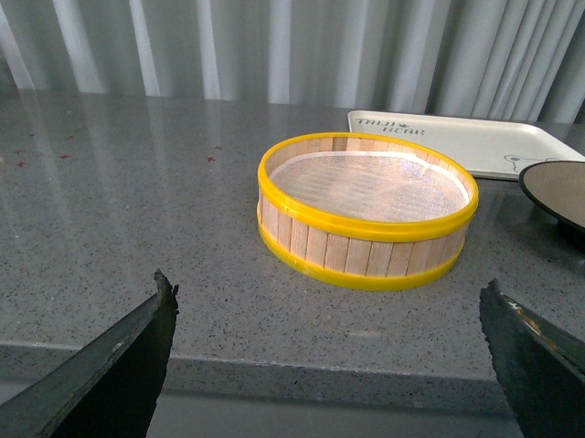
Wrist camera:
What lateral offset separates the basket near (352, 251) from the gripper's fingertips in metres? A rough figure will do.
right: 0.04

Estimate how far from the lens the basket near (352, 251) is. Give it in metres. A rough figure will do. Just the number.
0.29

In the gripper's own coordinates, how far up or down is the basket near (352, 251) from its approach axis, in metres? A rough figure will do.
down: 0.10

